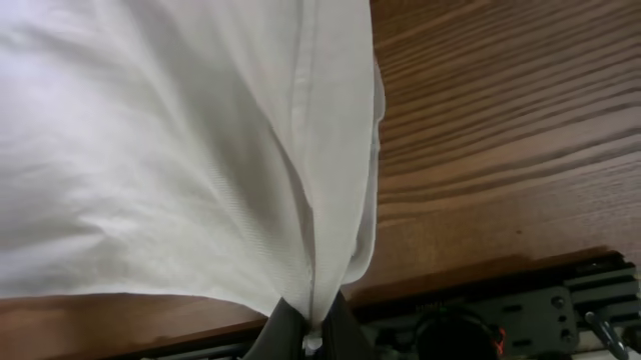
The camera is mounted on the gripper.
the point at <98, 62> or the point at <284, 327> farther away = The point at <98, 62>.
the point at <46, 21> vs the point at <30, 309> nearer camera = The point at <46, 21>.
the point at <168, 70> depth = 22.8 cm.
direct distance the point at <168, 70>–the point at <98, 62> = 6.2 cm.
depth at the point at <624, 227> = 25.8 cm.
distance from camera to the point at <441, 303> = 28.7 cm.
